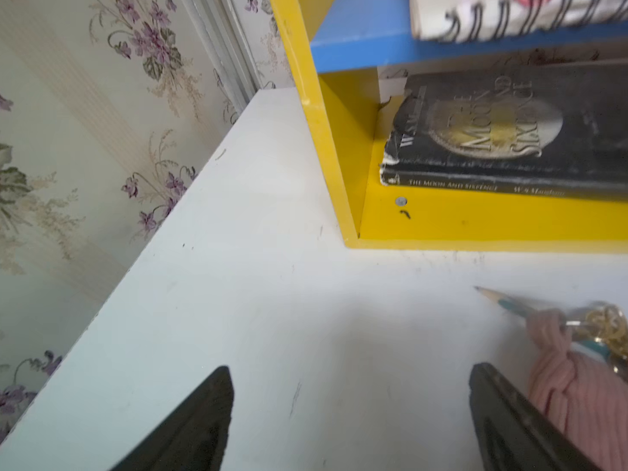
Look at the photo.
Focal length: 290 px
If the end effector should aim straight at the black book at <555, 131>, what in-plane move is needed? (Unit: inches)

Right 6.3 inches and up 1.5 inches.

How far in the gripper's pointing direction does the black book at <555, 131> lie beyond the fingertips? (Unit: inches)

6.7 inches.

